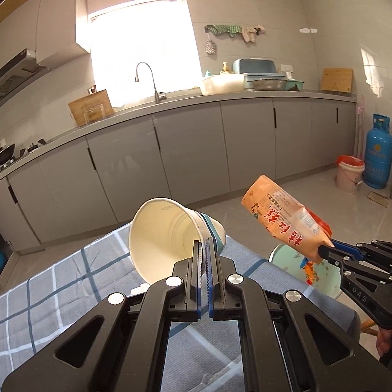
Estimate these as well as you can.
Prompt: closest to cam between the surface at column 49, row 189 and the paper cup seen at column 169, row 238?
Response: The paper cup seen at column 169, row 238

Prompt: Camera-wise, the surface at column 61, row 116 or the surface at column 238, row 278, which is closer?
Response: The surface at column 238, row 278

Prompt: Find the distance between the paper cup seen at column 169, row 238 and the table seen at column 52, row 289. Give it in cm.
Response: 36.9 cm

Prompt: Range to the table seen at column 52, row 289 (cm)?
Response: 28.6 cm

